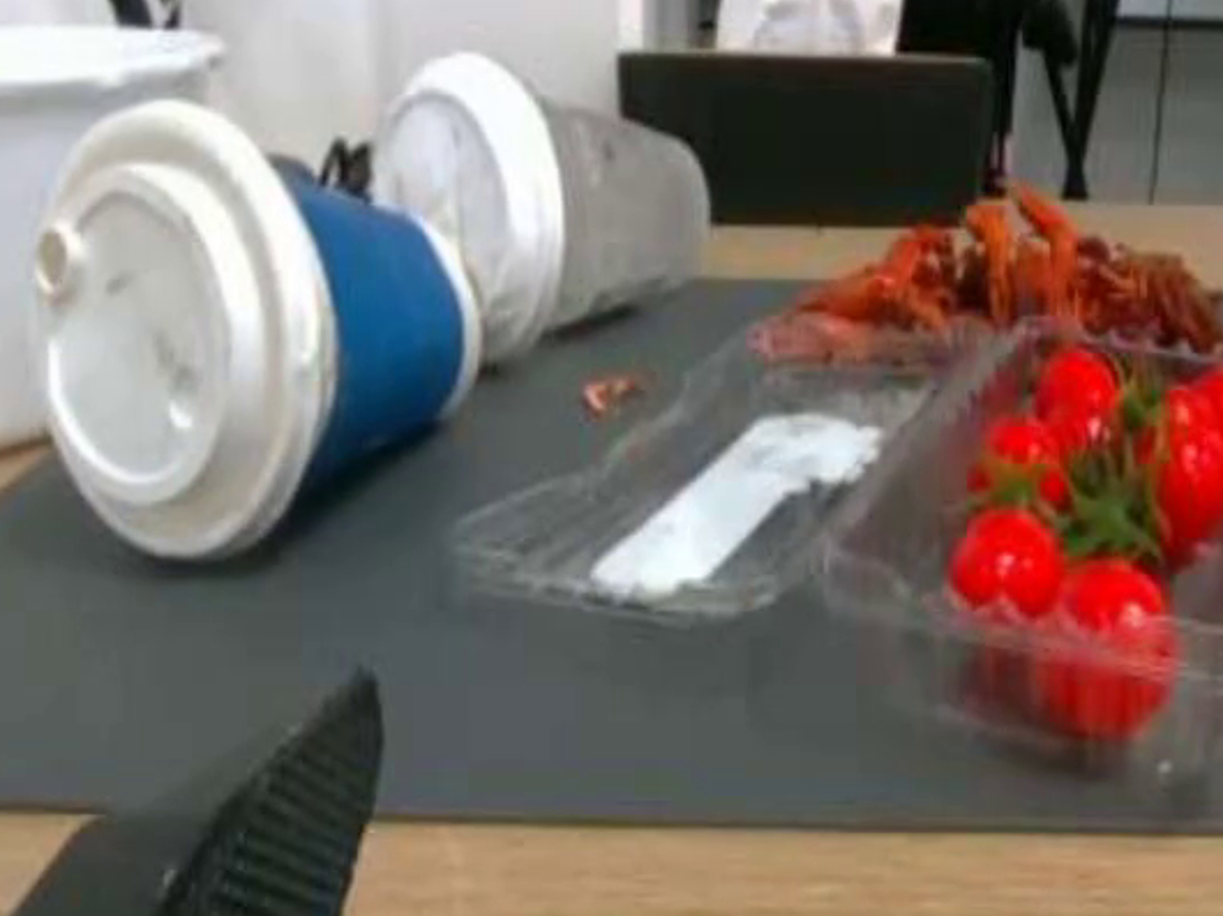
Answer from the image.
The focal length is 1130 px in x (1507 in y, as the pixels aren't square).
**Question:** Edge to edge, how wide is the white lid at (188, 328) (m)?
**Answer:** Approximately 0.080 meters.

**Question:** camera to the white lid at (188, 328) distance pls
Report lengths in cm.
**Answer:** I'd say 28.3 centimeters.

